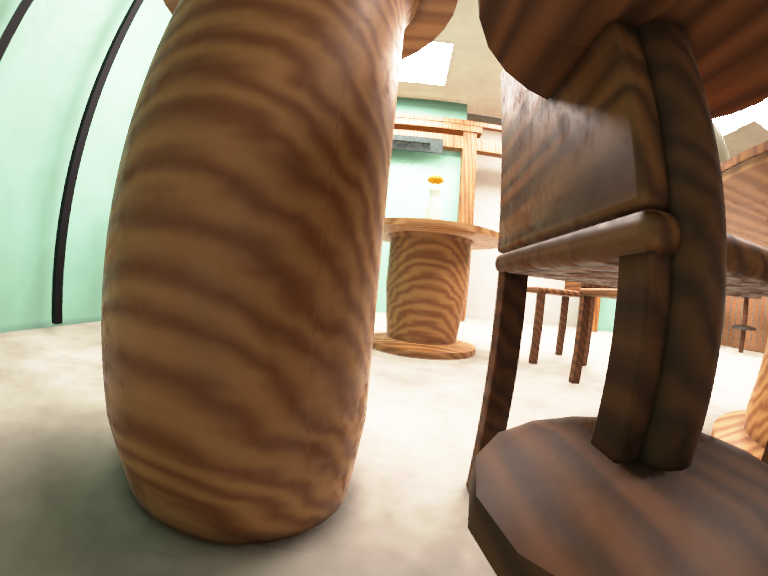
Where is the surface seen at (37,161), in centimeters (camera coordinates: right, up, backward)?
(-168.2, 61.4, -96.4)

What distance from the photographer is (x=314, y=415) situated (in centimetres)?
40.2

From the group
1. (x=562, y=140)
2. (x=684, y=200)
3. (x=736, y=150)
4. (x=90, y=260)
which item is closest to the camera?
(x=684, y=200)

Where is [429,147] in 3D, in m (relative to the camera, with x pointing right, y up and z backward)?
(0.618, 1.908, -4.360)

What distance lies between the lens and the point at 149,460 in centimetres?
32.7

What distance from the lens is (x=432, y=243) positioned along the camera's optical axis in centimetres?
192.7

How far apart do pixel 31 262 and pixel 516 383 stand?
2.417m

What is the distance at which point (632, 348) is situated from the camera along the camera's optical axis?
201mm

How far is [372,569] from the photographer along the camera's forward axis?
0.355 metres

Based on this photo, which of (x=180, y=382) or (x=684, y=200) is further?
(x=180, y=382)

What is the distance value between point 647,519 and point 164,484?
19.55 inches

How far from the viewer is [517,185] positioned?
0.486 metres

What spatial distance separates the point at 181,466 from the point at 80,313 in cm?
184.7

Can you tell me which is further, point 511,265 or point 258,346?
point 511,265

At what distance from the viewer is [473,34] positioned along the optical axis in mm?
2916

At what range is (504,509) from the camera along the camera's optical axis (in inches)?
6.85

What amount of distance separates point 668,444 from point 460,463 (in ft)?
1.955

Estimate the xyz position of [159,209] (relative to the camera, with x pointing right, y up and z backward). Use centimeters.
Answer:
(-25.1, 8.8, -31.9)

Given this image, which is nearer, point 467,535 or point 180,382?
point 180,382

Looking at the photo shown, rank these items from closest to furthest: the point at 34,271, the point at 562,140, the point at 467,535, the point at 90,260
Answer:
the point at 562,140 → the point at 467,535 → the point at 34,271 → the point at 90,260

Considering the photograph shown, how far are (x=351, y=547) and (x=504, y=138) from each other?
0.723m

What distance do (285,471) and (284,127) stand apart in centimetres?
41.5

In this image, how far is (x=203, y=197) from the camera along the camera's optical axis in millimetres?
324
